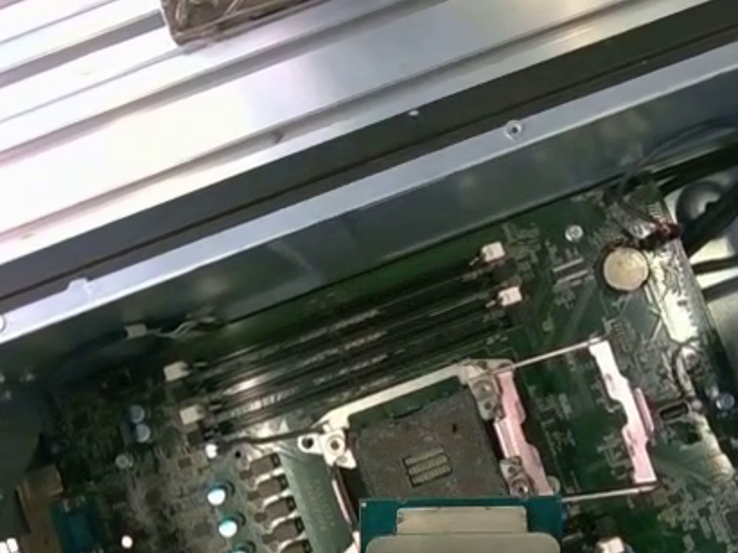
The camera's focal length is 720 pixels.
- nearer the camera? the spot at (433, 435) or the spot at (426, 521)
[a] the spot at (426, 521) [b] the spot at (433, 435)
- [a]
- Tell me if the spot at (295, 324) is beyond 14 cm from the camera.
[a] Yes [b] No
- [a]
- Need to know the nearer one: the spot at (435, 476) or the spot at (72, 334).
[a] the spot at (72, 334) [b] the spot at (435, 476)
- [a]
- Say how far the spot at (295, 324) is from the spot at (435, 476).
[a] 9.3 cm [b] 16.7 cm
- [a]
